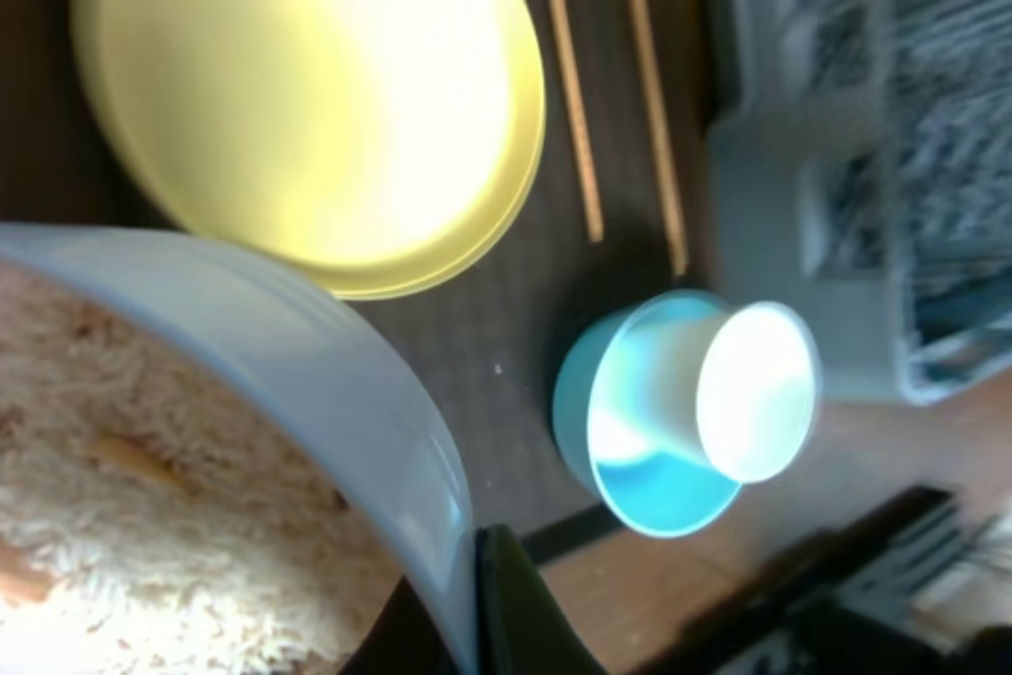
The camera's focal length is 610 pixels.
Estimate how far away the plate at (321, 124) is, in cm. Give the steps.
Actual size: about 17.7 cm
Edge pixels: (117, 150), (540, 150)
Apparent size = 540 - 117 = 423 px
Distance from the camera = focal length * actual size / apparent size = 610 * 17.7 / 423 = 25.5 cm
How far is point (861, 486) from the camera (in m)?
0.457
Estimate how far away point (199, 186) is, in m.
0.233
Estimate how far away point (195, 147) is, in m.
0.234
